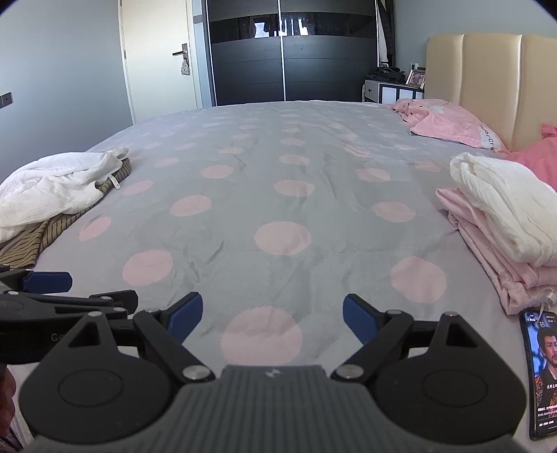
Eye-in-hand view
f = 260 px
Distance from camera: which is greater, the pink pillow seen at x=449, y=125 or the folded pink garment seen at x=494, y=244?
The pink pillow is more distant.
Distance from camera: which is greater, the spot at x=493, y=285 or the spot at x=296, y=47?
The spot at x=296, y=47 is more distant.
Distance from camera: which is greater, the dark sliding wardrobe seen at x=292, y=56 or the spot at x=482, y=288?
The dark sliding wardrobe seen at x=292, y=56 is more distant.
Distance from camera: which is greater, the spot at x=293, y=86 or the spot at x=410, y=243?
The spot at x=293, y=86 is more distant.
Distance from camera: which is greater, the spot at x=428, y=383 or the pale door seen at x=160, y=56?
The pale door seen at x=160, y=56 is more distant.
How far is it from the dark sliding wardrobe seen at x=292, y=56 over to the pale door seen at x=160, y=56 (millimeters)?
Around 1343 mm.
